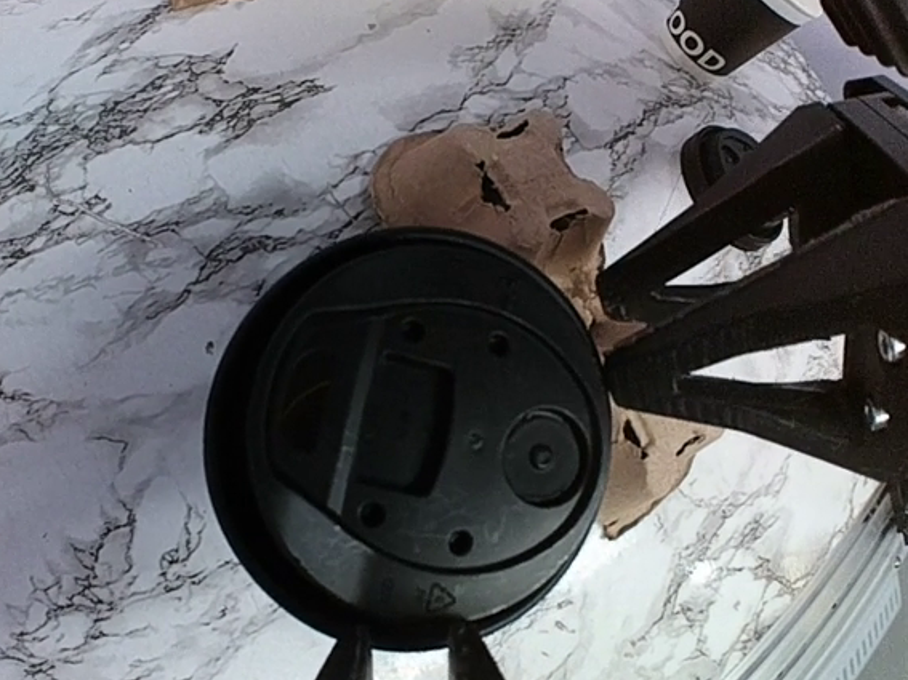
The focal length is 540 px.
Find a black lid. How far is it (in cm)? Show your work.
Position in the image: (407, 437)
Opposite edges: (205, 439), (609, 439)
Span in the image = 609 - 205 = 404 px
Physical span ≈ 8.1 cm
Depth = focal length × physical span / span in the image = 540 × 8.1 / 404 = 10.8 cm
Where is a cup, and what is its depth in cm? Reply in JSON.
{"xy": [732, 13], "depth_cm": 26.7}
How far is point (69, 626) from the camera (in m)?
0.168
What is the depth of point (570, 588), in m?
0.224
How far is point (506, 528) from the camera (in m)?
0.099
